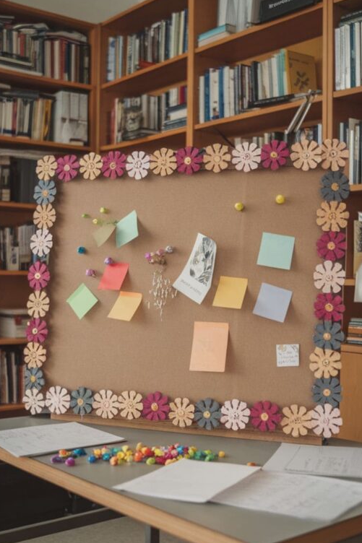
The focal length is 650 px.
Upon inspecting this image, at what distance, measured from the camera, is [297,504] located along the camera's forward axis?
104 centimetres

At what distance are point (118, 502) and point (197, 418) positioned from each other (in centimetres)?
48

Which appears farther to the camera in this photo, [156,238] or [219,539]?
[156,238]

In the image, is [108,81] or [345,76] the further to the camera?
[108,81]

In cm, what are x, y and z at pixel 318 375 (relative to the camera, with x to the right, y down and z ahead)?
(31, 24, 146)

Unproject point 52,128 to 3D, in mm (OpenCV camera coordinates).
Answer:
(-710, -791, 3603)

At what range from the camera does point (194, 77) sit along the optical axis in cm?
306

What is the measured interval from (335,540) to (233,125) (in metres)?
2.26

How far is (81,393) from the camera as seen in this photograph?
1691 millimetres

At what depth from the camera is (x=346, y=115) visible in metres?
2.52

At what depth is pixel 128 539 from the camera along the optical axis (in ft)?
9.03

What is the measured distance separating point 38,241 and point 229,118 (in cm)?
133

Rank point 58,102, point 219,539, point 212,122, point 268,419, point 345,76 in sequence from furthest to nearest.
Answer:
1. point 58,102
2. point 212,122
3. point 345,76
4. point 268,419
5. point 219,539

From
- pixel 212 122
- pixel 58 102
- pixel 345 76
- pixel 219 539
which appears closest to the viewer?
pixel 219 539

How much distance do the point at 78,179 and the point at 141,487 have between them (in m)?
0.94

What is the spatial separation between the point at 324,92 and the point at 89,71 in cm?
169

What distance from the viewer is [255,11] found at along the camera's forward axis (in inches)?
112

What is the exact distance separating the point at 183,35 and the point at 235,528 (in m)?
2.79

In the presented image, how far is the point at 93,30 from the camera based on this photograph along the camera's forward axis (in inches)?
145

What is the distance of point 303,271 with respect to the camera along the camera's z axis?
1500 millimetres

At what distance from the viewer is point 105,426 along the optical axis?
164cm

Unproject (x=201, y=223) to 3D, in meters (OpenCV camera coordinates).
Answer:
(0.05, -0.12, 1.61)

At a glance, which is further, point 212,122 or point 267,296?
point 212,122
